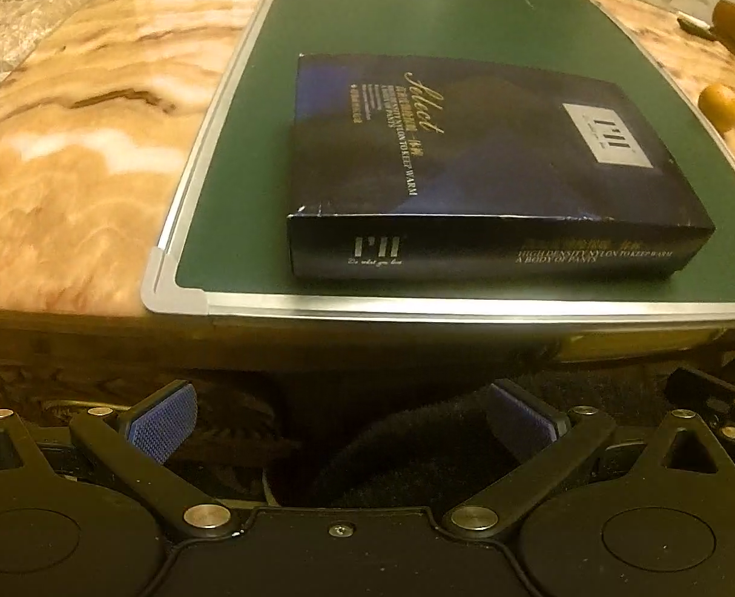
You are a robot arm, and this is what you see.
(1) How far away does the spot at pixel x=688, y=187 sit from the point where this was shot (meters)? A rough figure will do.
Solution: 0.25
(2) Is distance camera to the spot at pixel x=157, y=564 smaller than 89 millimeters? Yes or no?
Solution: yes
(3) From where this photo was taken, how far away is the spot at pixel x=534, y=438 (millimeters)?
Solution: 106
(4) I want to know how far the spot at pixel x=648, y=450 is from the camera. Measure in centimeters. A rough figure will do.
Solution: 7
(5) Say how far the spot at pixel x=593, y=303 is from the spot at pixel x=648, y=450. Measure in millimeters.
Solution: 204
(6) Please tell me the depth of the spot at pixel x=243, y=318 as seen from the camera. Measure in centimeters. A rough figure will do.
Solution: 24
